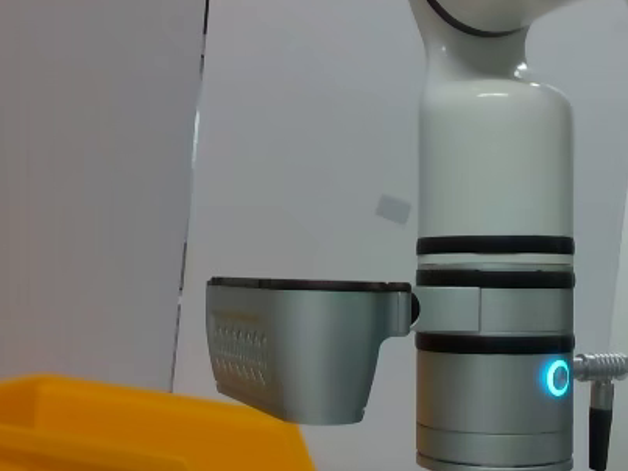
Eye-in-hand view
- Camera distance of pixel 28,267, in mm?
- Roughly 694 mm from the viewpoint.
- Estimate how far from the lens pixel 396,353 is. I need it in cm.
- 86.2 cm.
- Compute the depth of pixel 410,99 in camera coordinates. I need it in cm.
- Pixel 410,99 sits about 87.7 cm away.
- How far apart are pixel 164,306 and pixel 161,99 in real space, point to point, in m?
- 0.190 m or so.
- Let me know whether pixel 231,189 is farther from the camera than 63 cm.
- Yes
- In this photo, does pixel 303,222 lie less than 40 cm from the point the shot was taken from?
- No
